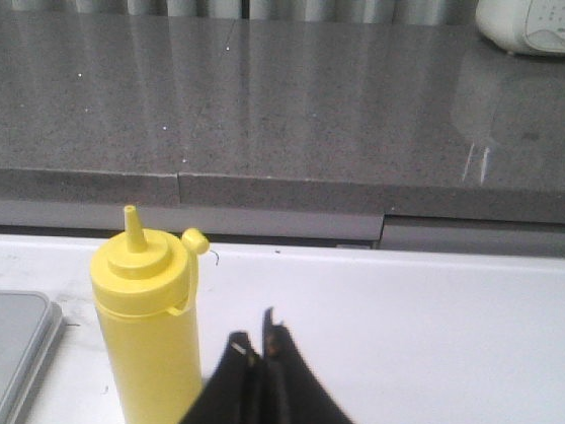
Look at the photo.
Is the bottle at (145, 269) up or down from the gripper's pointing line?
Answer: down
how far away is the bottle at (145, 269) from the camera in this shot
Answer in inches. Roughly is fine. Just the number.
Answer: 11
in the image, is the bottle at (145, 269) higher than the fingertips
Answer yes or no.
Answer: yes
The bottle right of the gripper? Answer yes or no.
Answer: no
